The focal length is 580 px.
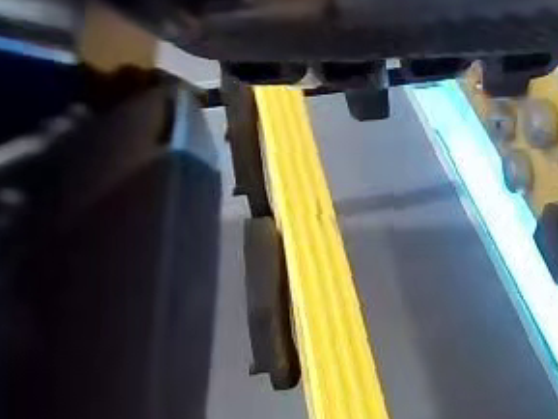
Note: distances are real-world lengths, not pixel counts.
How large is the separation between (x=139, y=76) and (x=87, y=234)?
2.0 cm

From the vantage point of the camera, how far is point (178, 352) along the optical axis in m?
0.067

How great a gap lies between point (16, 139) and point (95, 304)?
0.63 inches

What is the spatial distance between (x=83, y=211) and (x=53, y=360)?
0.013 metres

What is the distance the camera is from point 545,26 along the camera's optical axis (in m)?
0.062

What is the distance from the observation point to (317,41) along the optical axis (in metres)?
0.068

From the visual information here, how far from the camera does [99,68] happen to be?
59 mm

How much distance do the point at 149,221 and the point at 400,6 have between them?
0.110 feet

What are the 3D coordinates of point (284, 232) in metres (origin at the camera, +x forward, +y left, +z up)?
(0.511, -0.006, -0.021)

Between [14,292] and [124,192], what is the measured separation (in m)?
0.014

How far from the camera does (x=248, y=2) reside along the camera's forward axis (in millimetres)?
61

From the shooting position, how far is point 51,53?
0.188ft

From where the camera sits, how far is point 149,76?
2.58 inches

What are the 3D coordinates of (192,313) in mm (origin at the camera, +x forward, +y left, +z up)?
(68, 10, -12)

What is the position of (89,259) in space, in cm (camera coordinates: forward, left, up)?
(5.4, 1.6, -0.4)

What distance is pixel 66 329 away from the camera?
0.052m

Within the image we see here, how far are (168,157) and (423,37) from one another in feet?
0.104

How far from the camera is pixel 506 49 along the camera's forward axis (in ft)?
0.225
